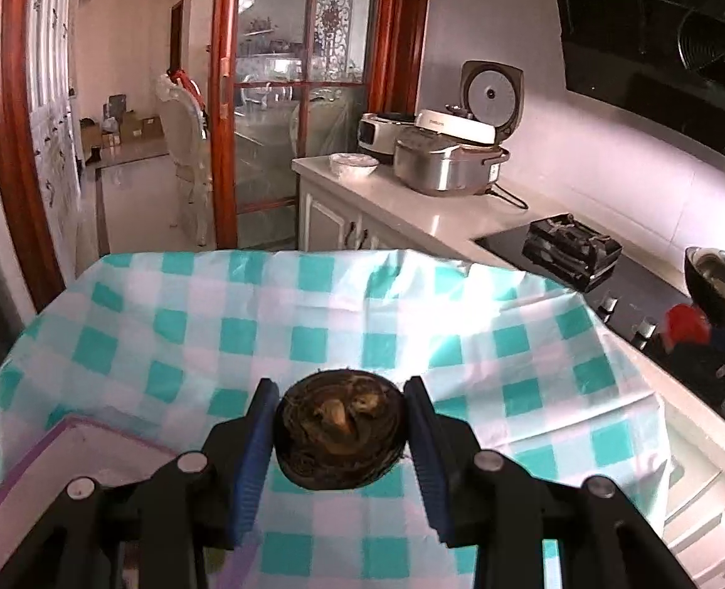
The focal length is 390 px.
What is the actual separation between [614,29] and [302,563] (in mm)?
1219

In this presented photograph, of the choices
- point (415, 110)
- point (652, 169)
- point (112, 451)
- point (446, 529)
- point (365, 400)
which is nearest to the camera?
point (446, 529)

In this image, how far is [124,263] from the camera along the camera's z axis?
53.8 centimetres

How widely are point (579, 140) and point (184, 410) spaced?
1.25 m

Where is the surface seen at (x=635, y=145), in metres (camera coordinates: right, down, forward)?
(0.798, -0.427, 0.851)

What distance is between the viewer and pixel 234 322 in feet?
1.88

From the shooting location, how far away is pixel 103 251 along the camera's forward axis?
7.166ft

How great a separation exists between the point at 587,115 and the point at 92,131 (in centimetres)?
547.3

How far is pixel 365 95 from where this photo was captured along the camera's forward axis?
152.1 centimetres

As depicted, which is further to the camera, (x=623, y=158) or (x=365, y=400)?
(x=623, y=158)

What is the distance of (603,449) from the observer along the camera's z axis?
0.41 metres

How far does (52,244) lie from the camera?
3.336 feet

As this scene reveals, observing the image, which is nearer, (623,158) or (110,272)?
(110,272)

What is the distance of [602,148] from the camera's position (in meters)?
0.95

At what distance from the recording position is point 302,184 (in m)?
1.35

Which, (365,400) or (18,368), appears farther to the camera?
(18,368)

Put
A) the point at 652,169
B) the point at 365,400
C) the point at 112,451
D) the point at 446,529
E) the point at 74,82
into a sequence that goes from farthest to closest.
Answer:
the point at 74,82 → the point at 652,169 → the point at 112,451 → the point at 365,400 → the point at 446,529

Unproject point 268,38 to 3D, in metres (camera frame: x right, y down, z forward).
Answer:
(-0.323, -0.918, 1.133)

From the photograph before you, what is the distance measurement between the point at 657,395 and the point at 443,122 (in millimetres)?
872

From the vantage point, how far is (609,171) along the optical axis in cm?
95.7

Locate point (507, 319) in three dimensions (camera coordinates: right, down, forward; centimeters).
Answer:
(24.6, 4.2, 62.1)

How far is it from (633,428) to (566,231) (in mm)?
600

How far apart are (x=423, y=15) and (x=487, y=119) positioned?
2.011 ft
